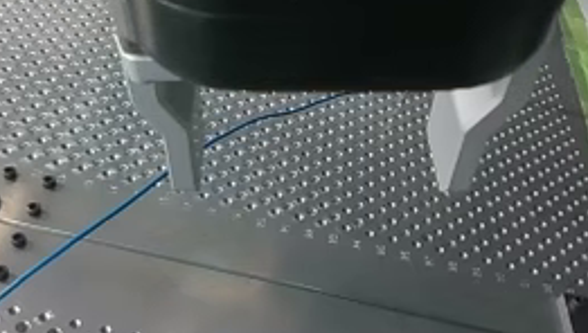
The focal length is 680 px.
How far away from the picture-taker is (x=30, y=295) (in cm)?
44.8

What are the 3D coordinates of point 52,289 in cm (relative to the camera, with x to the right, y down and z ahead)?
(-16.2, 8.2, 45.6)

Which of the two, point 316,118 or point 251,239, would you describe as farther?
point 316,118

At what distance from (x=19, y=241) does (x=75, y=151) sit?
0.343 ft

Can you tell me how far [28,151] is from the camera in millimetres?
540

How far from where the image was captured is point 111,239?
0.50 metres

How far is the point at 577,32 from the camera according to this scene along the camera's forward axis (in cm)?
93.0

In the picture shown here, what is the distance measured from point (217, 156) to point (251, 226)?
8.2 cm

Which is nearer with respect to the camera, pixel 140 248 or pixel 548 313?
pixel 140 248

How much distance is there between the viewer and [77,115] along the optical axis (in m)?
0.58

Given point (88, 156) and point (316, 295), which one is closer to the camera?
point (316, 295)

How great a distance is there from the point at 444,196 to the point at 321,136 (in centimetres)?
12.5

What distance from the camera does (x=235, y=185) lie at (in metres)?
0.57

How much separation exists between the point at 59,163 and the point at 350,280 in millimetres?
247

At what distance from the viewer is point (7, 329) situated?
0.43 m

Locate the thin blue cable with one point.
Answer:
(75, 241)

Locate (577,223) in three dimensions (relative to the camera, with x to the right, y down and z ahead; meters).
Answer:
(0.258, 0.052, 0.637)

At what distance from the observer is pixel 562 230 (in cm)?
62.5
